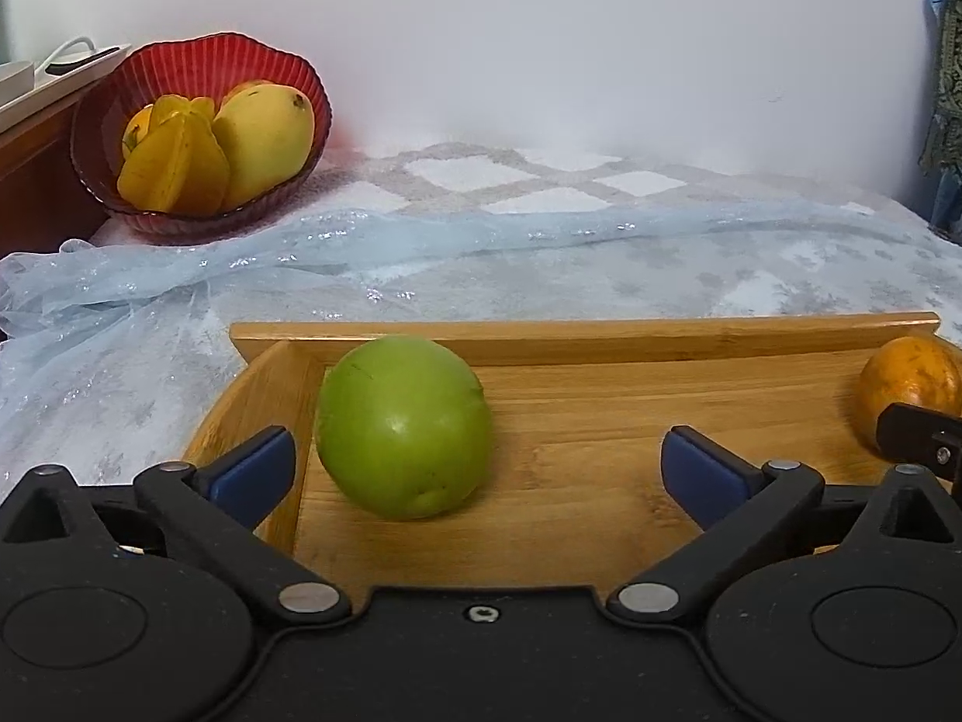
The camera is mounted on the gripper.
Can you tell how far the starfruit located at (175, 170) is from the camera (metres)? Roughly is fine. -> 0.34 metres
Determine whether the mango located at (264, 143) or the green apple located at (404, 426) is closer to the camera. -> The green apple
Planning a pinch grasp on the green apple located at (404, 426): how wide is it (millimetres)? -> 55 millimetres
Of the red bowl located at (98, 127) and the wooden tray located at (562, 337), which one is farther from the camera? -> The red bowl
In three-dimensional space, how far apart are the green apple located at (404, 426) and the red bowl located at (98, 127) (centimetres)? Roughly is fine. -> 40 centimetres
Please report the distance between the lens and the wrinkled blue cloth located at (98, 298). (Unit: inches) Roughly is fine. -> 11 inches
